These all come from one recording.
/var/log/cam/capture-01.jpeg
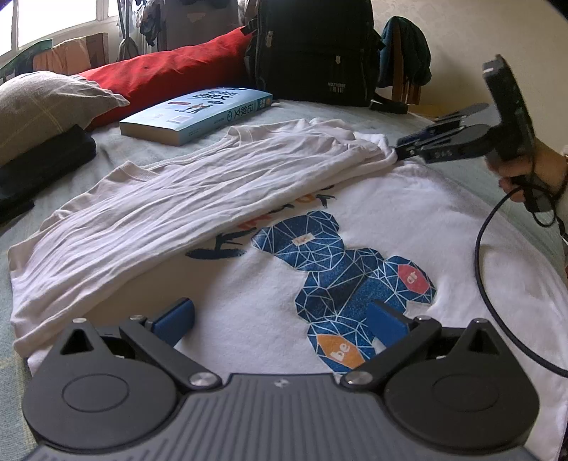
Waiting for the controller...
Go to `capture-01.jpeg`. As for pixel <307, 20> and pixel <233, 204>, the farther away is pixel <307, 20>.
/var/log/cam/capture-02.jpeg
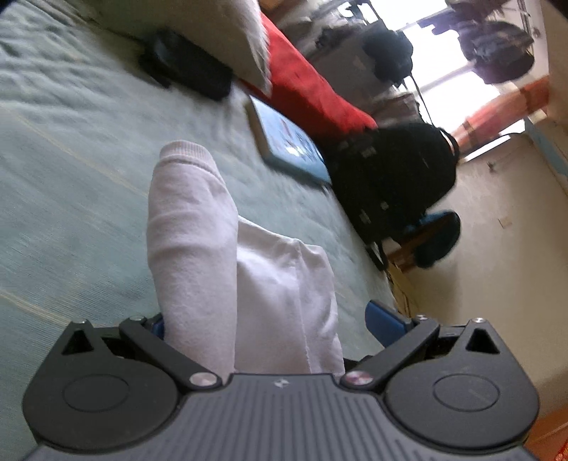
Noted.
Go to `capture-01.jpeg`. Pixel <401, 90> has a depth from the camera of 42.2 inches.
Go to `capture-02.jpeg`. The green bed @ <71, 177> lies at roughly 7.2 inches from the camera.
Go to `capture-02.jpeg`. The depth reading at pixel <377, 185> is 30.2 inches.
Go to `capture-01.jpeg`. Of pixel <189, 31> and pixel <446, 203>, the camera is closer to pixel <446, 203>.
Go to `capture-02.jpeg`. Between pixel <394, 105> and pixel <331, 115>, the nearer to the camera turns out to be pixel <331, 115>.
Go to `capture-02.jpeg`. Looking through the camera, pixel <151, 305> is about 8.1 inches away.
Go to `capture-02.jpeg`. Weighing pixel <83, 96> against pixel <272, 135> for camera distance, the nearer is pixel <83, 96>.
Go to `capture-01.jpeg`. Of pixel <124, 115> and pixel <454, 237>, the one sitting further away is pixel <124, 115>.
